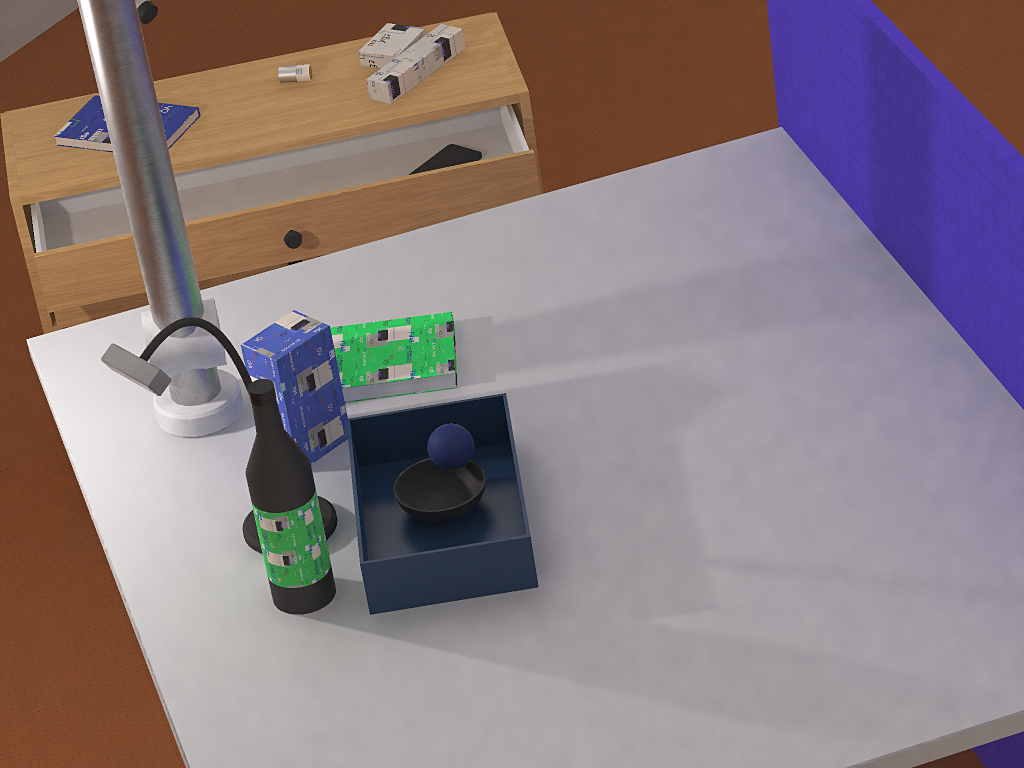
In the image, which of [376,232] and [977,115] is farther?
[376,232]

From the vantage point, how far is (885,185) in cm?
419.5

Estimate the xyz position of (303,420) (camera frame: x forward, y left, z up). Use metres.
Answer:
(3.991, 0.259, -0.045)

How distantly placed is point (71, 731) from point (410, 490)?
1108 mm

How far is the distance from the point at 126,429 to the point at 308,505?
0.517m

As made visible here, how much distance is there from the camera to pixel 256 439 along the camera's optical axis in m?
3.676

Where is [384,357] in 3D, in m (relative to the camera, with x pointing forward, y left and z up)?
(4.164, 0.165, 0.034)

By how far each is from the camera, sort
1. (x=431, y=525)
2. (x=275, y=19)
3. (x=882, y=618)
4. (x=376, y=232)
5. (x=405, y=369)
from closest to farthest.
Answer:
(x=882, y=618) < (x=431, y=525) < (x=405, y=369) < (x=376, y=232) < (x=275, y=19)

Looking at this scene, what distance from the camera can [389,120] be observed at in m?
4.960

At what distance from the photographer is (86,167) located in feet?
16.274

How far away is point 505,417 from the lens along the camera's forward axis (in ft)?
13.074

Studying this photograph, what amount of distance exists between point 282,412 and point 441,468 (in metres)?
0.210

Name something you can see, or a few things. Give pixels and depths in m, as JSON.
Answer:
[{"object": "book", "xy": [396, 357], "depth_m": 4.161}, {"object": "ball", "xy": [450, 447], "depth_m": 3.881}]

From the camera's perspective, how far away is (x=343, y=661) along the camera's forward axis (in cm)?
369.7

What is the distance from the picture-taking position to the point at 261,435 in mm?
3664

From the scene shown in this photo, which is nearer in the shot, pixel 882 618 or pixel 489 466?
pixel 882 618

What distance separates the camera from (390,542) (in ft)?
12.691

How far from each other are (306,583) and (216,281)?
1365 millimetres
